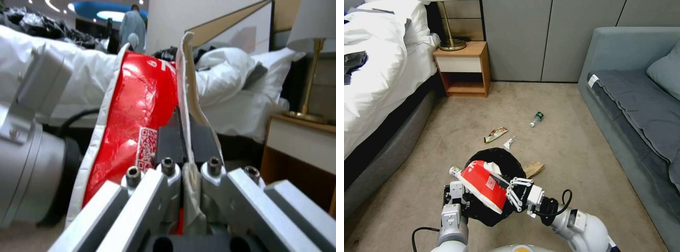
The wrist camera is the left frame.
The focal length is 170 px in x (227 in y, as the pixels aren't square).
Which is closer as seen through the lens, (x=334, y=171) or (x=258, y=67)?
(x=334, y=171)

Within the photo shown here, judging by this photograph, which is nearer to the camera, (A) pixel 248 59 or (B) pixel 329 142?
(B) pixel 329 142

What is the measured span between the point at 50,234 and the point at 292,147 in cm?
121.8

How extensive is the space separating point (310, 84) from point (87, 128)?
1.233 m

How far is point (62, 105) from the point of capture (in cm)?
62.0

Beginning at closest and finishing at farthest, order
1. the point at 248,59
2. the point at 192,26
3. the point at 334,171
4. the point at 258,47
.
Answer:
the point at 334,171
the point at 248,59
the point at 258,47
the point at 192,26

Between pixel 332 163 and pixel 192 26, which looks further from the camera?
pixel 192 26

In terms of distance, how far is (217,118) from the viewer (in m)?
0.927

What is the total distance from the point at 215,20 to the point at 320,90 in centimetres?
123.0

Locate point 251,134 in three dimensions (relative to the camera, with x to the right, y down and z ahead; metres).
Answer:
(0.516, 0.042, 1.037)

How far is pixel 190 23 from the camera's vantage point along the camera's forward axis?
2.483 m

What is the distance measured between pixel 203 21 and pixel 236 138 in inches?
61.45

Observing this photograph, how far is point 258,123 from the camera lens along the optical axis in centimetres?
104.2

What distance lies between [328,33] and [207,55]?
2.053 ft

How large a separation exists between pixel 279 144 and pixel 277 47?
2.119 ft

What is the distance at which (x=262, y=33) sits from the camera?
1384 mm

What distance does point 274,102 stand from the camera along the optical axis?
3.500 feet

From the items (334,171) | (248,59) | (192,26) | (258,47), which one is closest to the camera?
(334,171)

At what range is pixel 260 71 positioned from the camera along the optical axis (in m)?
1.107

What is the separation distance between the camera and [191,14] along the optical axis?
96.58 inches

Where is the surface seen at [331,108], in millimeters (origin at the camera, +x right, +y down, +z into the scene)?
(1003, -75, 1027)

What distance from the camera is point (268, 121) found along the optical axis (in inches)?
42.47

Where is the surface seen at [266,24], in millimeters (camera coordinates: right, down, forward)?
(801, -610, 1355)
